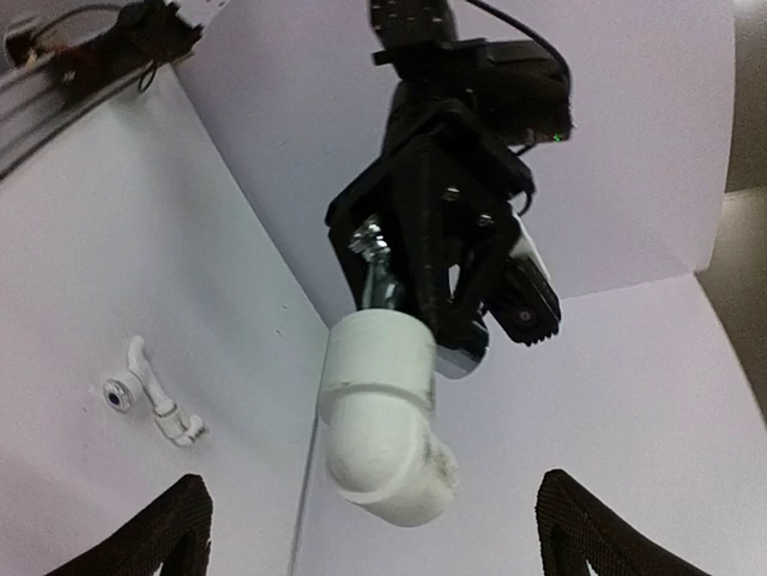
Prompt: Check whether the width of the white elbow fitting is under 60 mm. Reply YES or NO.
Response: YES.

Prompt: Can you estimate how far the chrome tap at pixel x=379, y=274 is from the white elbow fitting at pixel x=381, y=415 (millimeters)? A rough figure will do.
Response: 74

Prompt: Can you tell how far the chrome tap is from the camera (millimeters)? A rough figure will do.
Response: 165

